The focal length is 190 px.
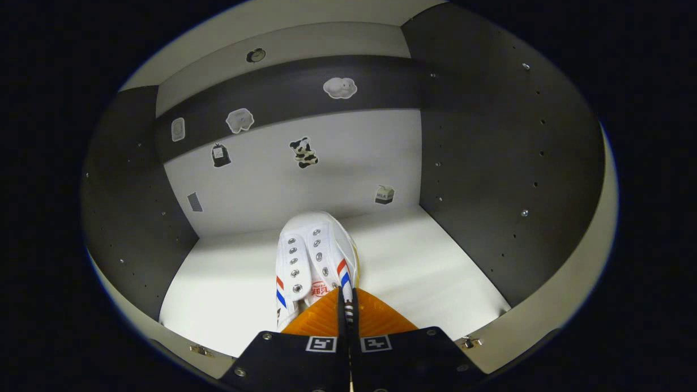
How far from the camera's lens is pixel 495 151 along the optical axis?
140mm

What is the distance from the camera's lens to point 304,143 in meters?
0.27

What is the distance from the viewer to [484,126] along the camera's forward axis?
14.4 cm

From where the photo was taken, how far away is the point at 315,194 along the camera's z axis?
321mm

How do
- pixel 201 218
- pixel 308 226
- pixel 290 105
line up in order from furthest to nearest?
1. pixel 201 218
2. pixel 290 105
3. pixel 308 226

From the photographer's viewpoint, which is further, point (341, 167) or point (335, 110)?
point (341, 167)

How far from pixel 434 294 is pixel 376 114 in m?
0.30

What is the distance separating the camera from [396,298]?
173 mm

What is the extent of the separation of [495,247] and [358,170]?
25.4 centimetres

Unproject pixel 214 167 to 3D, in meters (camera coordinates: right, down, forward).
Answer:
(-0.242, -0.062, 0.257)

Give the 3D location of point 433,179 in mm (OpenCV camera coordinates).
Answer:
(151, -33, 291)

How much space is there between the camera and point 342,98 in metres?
0.24

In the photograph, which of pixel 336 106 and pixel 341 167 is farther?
pixel 341 167

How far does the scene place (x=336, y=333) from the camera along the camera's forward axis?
0.07 meters

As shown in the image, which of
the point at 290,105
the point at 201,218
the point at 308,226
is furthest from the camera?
the point at 201,218

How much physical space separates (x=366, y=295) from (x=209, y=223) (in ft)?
1.23

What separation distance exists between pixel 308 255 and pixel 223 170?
240 millimetres

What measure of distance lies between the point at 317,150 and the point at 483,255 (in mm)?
305

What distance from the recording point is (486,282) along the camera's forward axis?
0.507 ft

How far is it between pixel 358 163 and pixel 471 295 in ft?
0.93

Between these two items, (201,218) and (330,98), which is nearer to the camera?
(330,98)

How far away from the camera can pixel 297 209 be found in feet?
1.08

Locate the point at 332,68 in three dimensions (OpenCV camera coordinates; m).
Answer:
(-0.024, -0.227, 0.215)
